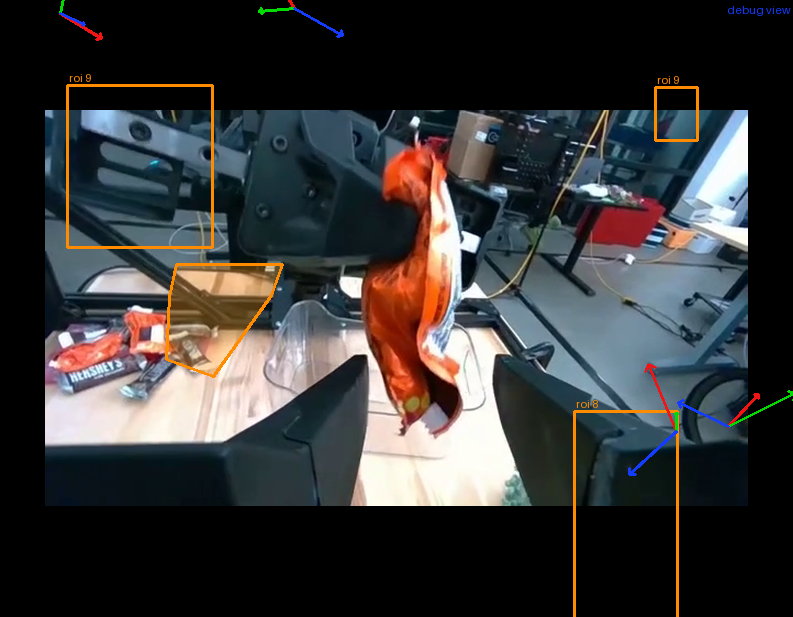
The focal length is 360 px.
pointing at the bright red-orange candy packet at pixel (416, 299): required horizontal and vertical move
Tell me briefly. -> I'd say 0.7 cm left and 2.4 cm up.
